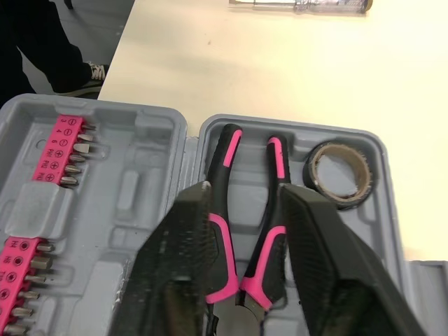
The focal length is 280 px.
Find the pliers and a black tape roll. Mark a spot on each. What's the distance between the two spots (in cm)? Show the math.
Pliers: at (260, 290), depth ≈ 13.8 cm
Black tape roll: at (341, 150), depth ≈ 17.5 cm
Offset in the image plane ≈ 9.2 cm
Depth offset = 17.5 - 13.8 = 3.7 cm
Distance = √(offset in the image plane² + depth offset²) = √(9.2² + 3.7²) = 9.9 cm
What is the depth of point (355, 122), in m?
0.203
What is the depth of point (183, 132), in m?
0.169
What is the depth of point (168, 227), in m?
0.071
